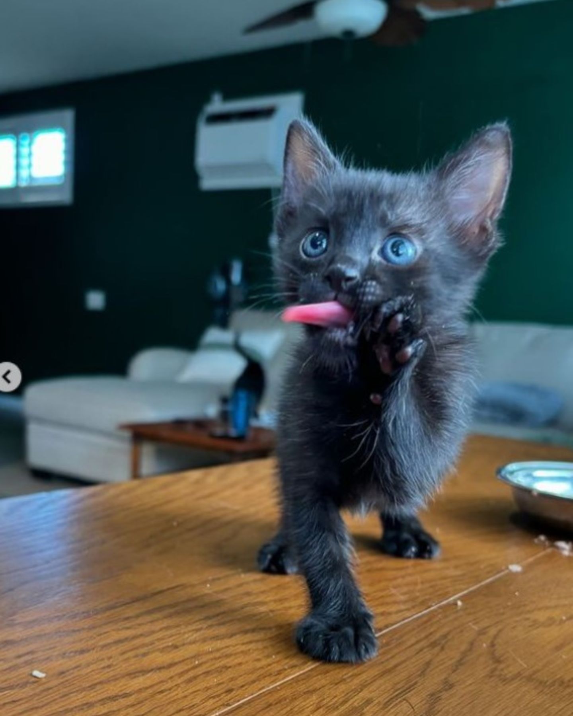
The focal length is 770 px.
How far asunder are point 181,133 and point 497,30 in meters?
1.98

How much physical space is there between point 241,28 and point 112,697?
3.94 m

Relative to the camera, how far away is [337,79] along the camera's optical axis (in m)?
3.87

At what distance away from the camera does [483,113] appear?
2.84 meters

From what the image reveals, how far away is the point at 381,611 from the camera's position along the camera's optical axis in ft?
1.82

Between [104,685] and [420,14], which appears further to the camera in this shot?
[420,14]

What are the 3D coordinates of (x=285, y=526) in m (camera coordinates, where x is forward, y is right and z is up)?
(0.56, 0.00, -0.12)

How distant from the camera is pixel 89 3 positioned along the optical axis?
143 inches

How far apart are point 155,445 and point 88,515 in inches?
85.4

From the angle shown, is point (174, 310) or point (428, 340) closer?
point (428, 340)

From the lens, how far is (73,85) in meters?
5.02

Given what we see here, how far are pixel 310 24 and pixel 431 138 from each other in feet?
11.2

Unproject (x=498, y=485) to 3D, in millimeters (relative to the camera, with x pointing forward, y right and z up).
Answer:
(1027, 283, -170)

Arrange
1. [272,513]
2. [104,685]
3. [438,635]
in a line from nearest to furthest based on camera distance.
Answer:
[104,685] < [438,635] < [272,513]

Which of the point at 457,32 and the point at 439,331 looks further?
the point at 457,32

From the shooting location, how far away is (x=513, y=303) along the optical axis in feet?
11.1

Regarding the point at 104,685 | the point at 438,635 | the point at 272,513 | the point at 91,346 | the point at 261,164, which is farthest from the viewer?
the point at 91,346

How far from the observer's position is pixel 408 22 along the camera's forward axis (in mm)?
3090

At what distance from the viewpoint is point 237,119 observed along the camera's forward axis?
13.5 ft

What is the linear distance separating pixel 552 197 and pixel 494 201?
2.96 meters

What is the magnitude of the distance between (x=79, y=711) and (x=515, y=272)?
3.22m

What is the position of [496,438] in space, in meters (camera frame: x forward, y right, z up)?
(1.54, 0.42, -0.16)

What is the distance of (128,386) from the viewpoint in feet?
10.4
